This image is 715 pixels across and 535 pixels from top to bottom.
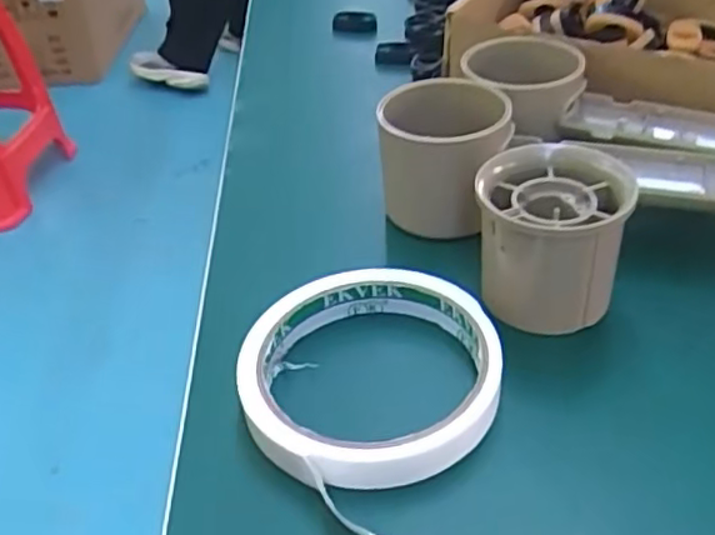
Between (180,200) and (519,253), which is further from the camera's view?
(180,200)

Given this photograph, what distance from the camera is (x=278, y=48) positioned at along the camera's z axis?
564mm

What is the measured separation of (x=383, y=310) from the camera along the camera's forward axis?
304 mm

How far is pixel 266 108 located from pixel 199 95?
1479mm

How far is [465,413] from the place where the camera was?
24.2 cm

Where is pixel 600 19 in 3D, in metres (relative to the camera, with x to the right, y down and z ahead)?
(0.136, -0.139, 0.421)

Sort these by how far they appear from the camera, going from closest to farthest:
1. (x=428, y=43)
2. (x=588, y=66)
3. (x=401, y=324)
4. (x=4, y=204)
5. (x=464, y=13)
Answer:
(x=401, y=324) → (x=588, y=66) → (x=464, y=13) → (x=428, y=43) → (x=4, y=204)

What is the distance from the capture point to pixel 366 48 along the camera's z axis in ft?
1.662

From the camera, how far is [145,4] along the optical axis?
6.508 feet

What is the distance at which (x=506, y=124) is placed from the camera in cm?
31.6

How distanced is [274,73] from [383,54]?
0.080 meters

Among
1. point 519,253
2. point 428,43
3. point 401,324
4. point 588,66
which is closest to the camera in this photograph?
point 519,253

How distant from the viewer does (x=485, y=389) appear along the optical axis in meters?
0.249

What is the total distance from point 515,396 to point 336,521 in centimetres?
8.2

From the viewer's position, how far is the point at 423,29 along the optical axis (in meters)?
0.486

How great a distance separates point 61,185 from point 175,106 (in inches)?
14.55

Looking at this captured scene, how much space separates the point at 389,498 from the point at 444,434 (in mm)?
28

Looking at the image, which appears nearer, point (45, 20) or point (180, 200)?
point (180, 200)

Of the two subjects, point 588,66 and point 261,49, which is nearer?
point 588,66

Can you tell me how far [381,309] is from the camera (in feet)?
0.995

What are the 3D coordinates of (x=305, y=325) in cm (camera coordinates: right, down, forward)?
(-2.0, 2.3, 29.7)

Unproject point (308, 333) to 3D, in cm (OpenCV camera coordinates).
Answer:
(-2.0, 2.6, 29.8)

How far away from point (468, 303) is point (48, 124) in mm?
1551
